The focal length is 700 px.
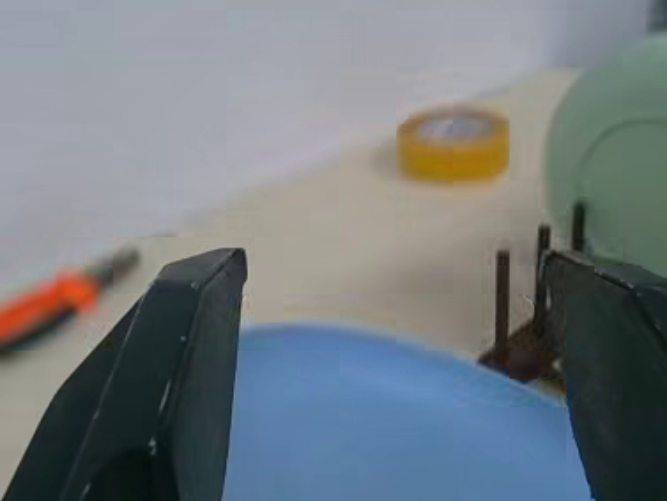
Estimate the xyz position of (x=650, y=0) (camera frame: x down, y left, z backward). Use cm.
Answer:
(-36.5, -46.3, -99.9)

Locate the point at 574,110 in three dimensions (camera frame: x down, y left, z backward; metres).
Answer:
(-0.081, -0.140, -0.404)

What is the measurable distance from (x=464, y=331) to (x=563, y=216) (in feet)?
0.321

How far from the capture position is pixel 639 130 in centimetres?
36.8

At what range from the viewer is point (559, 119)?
42.0 centimetres

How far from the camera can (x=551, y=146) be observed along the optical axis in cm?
43.0

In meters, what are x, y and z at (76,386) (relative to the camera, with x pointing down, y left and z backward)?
(0.014, 0.025, -0.070)

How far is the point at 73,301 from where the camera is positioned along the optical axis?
0.529 metres

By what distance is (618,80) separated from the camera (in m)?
0.372

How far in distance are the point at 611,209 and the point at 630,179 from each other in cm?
2.5

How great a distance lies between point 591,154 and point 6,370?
410 mm

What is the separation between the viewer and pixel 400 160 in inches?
27.84

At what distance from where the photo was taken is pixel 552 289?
0.105 m

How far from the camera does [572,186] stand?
0.422m

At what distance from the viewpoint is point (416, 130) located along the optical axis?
683mm
